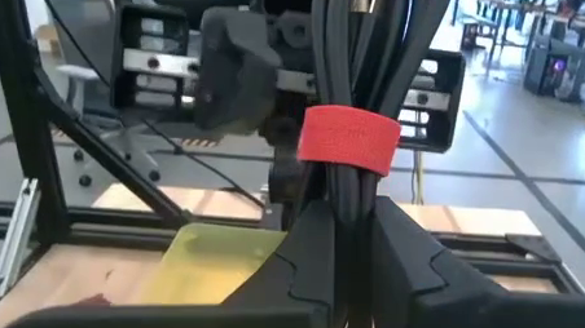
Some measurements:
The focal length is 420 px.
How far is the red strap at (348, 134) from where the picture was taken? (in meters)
~0.096 m

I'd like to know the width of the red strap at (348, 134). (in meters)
~0.013 m

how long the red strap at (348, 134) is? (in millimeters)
~23 mm

